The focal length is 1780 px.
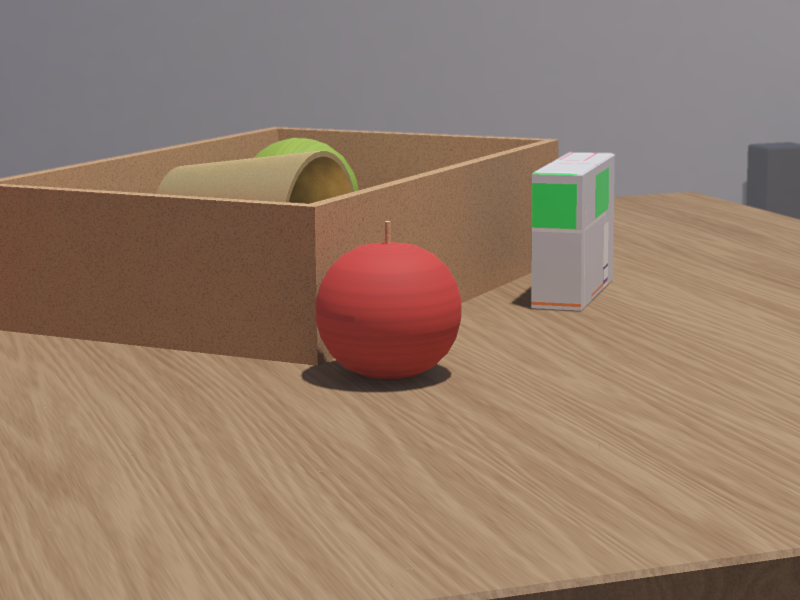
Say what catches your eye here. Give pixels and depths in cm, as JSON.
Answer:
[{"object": "box", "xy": [572, 230], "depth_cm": 93.9}]

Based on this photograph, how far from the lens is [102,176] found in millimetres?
994

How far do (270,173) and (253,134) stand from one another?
20.4cm

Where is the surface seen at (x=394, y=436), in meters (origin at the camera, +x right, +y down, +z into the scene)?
(-0.002, 0.055, 0.714)

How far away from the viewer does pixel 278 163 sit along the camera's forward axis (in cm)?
94.1

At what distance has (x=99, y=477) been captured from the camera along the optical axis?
2.175ft

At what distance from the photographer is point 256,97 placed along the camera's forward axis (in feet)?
15.274

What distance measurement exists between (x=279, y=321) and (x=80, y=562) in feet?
0.919

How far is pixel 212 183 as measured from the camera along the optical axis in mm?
953

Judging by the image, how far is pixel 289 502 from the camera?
631 millimetres

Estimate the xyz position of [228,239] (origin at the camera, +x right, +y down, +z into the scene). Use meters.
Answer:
(-0.081, -0.029, 0.843)

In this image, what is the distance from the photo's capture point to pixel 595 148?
13.657ft

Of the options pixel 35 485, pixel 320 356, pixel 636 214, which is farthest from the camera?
pixel 636 214

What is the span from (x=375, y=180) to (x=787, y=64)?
291.2cm

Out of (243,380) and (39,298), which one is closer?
(243,380)

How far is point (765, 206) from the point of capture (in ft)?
12.196

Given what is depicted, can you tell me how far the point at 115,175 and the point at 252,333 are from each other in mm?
202

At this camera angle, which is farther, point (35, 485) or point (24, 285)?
point (24, 285)
